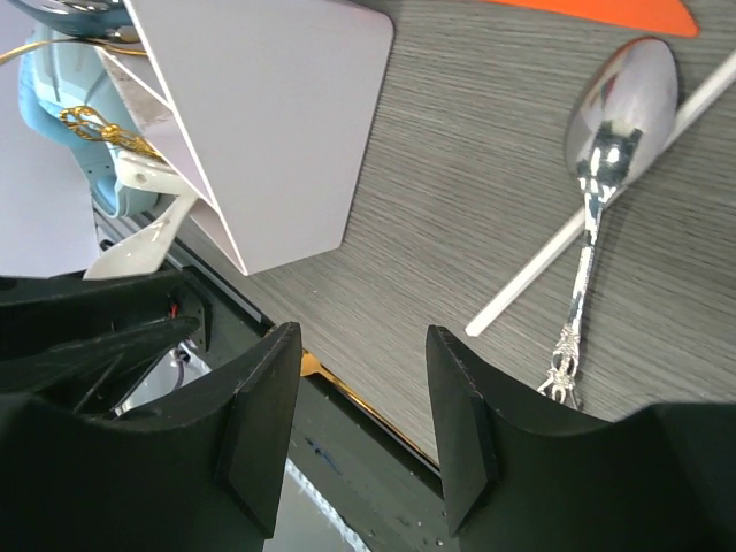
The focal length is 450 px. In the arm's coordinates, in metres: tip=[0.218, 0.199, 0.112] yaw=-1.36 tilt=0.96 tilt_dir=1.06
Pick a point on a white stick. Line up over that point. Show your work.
White stick: pixel (541, 261)
Going straight down, the gripper lands at: (512, 273)
Offset right in the image ≈ 0.015 m
Offset up in the image ≈ 0.009 m
Image right, in the arm's axes = (cos(yaw), sin(yaw)) = (cos(-1.36), sin(-1.36)) = (0.209, -0.978)
Image up, in the arm's axes = (-sin(yaw), cos(yaw)) = (0.978, 0.209)
Move = offset right × image right + offset up × image up = 0.015 × (0.209, -0.978) + 0.009 × (0.978, 0.209) = (0.012, -0.013) m
Goal = tip + move = (0.218, 0.199) + (0.012, -0.013) = (0.230, 0.186) m
Distance to move = √(0.012² + (-0.013)²) = 0.018 m
Lined up before moving (within 0.02 m)? 0.018 < 0.02, so yes
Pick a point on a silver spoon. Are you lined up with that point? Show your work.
Silver spoon: pixel (622, 121)
Going straight down, the gripper lands at: (512, 273)
Offset right in the image ≈ 0.042 m
Offset up in the image ≈ 0.067 m
Image right, in the arm's axes = (cos(yaw), sin(yaw)) = (cos(-1.36), sin(-1.36)) = (0.209, -0.978)
Image up, in the arm's axes = (-sin(yaw), cos(yaw)) = (0.978, 0.209)
Move = offset right × image right + offset up × image up = 0.042 × (0.209, -0.978) + 0.067 × (0.978, 0.209) = (0.074, -0.027) m
Goal = tip + move = (0.218, 0.199) + (0.074, -0.027) = (0.292, 0.172) m
Distance to move = √(0.074² + (-0.027)²) = 0.079 m
Lined up (within 0.02 m)? 0.079 ≥ 0.02, so no
